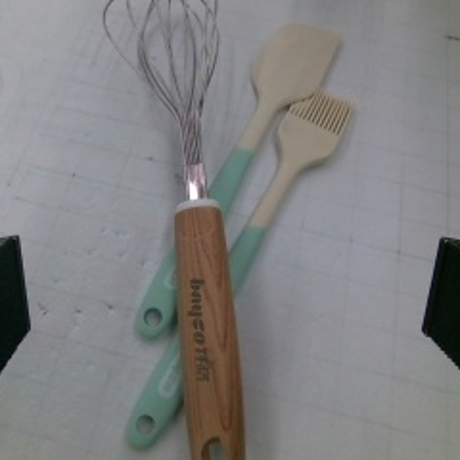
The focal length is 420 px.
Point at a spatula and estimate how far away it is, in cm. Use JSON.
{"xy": [296, 56], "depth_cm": 24.6}
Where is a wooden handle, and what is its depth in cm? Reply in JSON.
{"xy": [209, 359], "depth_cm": 15.8}
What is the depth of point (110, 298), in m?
0.191
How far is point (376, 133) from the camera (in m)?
0.229
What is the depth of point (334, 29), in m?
0.259
